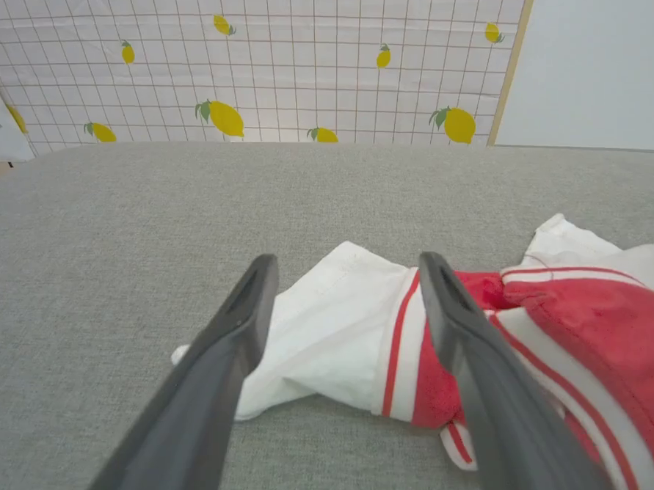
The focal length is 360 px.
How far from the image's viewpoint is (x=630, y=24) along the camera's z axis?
0.882 meters

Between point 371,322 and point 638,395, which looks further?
point 371,322

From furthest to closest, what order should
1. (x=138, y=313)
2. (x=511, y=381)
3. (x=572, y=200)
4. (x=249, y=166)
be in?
(x=249, y=166)
(x=572, y=200)
(x=138, y=313)
(x=511, y=381)

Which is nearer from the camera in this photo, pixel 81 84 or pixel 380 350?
pixel 380 350

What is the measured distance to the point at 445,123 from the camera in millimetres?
886

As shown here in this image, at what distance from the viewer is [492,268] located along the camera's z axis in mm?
236

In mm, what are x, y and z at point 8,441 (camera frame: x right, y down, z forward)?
(-147, 91, 161)

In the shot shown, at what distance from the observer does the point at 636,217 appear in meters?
0.285

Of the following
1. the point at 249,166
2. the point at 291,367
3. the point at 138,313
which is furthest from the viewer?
the point at 249,166

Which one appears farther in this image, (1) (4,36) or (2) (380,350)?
(1) (4,36)

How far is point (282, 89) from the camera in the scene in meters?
0.852

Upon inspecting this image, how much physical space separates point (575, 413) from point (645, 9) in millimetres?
1237

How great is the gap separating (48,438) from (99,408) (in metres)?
0.023

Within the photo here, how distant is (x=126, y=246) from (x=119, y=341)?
8.6 centimetres

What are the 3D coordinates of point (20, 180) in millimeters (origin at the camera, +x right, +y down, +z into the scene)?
(-315, -66, 363)

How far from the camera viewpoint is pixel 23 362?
0.190 metres

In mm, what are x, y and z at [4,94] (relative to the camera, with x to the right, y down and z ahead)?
(-824, -384, 887)

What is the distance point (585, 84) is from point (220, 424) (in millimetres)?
1290

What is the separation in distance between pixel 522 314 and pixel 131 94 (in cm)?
101.4

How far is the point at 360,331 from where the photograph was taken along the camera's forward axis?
0.538ft

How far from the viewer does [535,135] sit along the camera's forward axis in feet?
3.553

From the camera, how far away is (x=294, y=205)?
0.296 metres

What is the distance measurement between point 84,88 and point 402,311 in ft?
3.406
